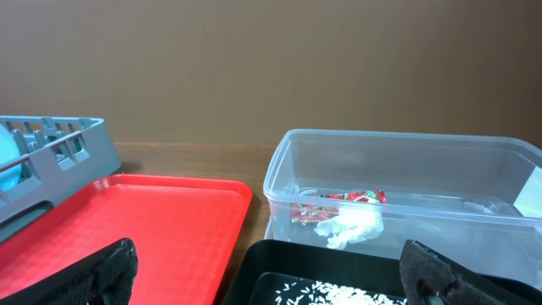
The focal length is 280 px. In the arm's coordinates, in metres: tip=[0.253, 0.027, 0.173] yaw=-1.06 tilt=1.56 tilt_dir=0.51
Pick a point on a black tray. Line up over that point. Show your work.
Black tray: pixel (271, 257)
Spot straight below the gripper: below the image
Gap right in the image ≈ -0.003 m
Gap up in the image ≈ 0.152 m
Image right, in the arm's axes = (cos(yaw), sin(yaw)) = (cos(-1.06), sin(-1.06)) = (0.489, -0.872)
Image up, in the arm's axes = (-sin(yaw), cos(yaw)) = (0.872, 0.489)
Move = gap right × image right + gap up × image up = -0.003 × (0.489, -0.872) + 0.152 × (0.872, 0.489) = (0.131, 0.077) m
Goal = tip + move = (0.253, 0.027) + (0.131, 0.077) = (0.384, 0.104) m
Distance to move = √(0.131² + 0.077²) = 0.152 m
Lined up before the move (within 0.02 m)? 0.152 ≥ 0.02, so no
